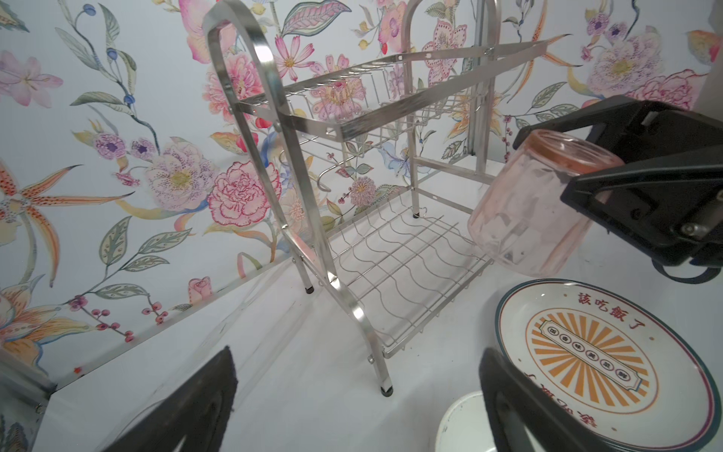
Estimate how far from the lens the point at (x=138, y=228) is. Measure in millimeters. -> Its depth is about 460 millimeters.
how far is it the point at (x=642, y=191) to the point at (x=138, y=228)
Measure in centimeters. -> It's about 64.8 centimeters.
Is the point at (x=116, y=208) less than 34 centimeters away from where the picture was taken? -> no
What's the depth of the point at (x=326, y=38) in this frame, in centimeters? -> That's 53.8 centimeters.
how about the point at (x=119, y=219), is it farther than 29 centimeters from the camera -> yes
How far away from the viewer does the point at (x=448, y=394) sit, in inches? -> Looks like 12.8 inches.
